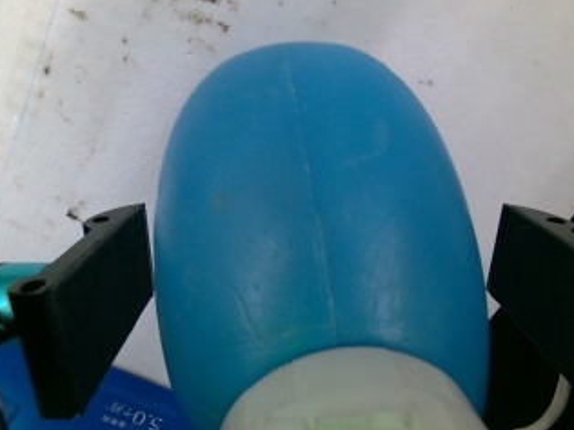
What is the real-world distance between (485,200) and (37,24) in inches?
9.97

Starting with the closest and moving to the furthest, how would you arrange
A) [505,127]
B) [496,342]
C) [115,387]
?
[505,127] → [115,387] → [496,342]

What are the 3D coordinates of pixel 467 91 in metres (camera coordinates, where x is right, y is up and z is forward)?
(0.096, 0.066, 0.208)

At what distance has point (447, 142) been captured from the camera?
0.217 meters

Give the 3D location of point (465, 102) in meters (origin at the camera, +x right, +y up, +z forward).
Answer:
(0.096, 0.060, 0.210)

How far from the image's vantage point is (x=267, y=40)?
195 mm

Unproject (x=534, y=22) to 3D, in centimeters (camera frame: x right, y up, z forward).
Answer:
(12.6, 9.8, 19.9)

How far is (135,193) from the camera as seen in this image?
21.6cm

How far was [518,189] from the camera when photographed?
0.228 m

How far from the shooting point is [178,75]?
19.8 centimetres

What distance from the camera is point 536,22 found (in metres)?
0.199

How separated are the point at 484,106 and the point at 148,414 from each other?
0.860 ft

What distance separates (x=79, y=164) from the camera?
210 mm

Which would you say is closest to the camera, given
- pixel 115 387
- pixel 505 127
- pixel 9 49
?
pixel 9 49

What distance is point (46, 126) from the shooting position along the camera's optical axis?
0.202 m

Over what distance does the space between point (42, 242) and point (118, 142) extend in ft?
0.249

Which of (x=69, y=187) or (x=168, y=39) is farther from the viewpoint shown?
(x=69, y=187)

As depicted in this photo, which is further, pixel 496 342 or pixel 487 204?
pixel 496 342

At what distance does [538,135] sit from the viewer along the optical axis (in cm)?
21.8

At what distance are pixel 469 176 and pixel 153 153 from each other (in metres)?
0.176

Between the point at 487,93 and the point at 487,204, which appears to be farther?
the point at 487,204

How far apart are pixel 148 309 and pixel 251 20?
17.4cm

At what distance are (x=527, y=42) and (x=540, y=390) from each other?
1.120ft
